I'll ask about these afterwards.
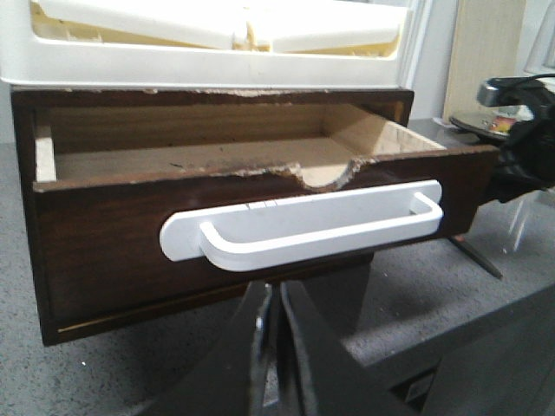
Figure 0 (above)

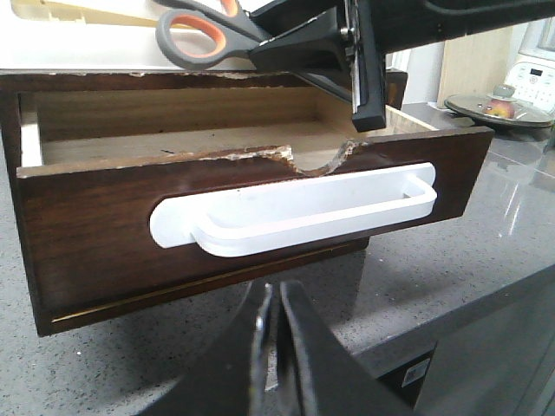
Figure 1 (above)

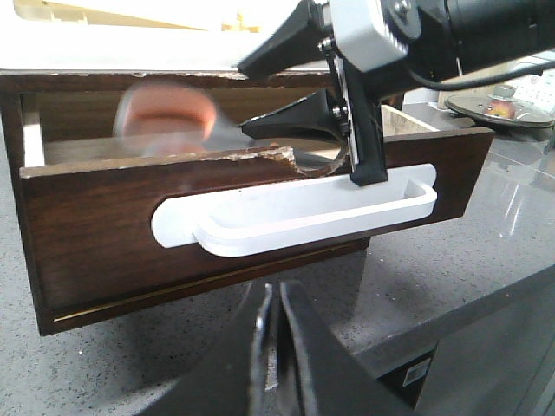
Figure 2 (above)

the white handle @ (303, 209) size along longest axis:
0.179 m.
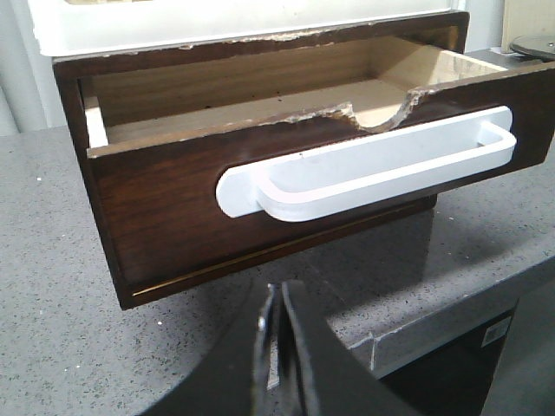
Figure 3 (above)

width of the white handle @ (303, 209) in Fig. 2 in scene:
0.037 m.
